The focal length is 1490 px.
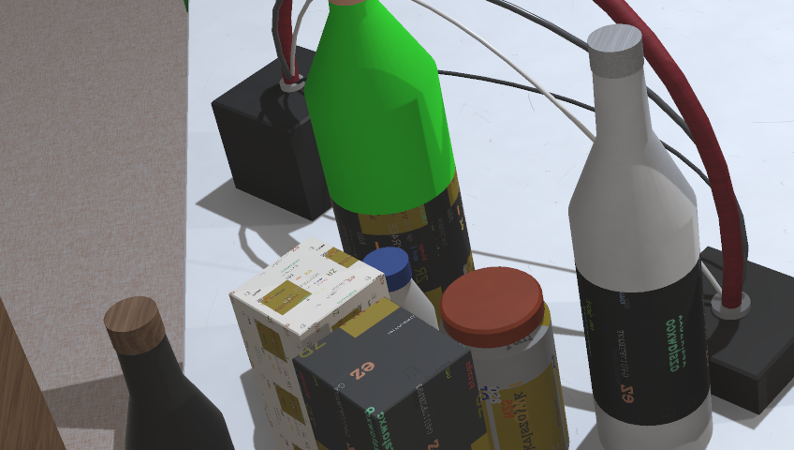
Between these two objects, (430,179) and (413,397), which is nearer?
(413,397)

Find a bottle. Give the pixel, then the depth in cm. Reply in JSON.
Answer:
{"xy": [639, 266], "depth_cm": 87.0}

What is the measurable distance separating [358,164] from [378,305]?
0.15 meters

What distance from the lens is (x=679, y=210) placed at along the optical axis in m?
0.86

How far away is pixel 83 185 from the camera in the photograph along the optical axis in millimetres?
2725

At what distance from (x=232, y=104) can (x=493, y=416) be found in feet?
1.42

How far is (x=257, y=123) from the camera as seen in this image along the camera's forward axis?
1231 mm

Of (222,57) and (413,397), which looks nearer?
(413,397)

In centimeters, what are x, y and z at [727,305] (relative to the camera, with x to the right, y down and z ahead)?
(22.6, 5.5, 101.9)

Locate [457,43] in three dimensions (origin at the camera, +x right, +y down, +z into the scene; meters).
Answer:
(0.059, -0.177, 1.457)

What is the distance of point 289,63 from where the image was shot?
1.25 m

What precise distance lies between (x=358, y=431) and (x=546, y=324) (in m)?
0.18

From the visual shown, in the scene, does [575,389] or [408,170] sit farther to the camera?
[575,389]

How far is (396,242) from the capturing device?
994 millimetres

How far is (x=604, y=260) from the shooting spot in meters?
0.88

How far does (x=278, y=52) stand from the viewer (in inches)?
48.05

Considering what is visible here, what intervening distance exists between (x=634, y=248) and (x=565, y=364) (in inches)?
8.66

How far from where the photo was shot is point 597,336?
921 millimetres
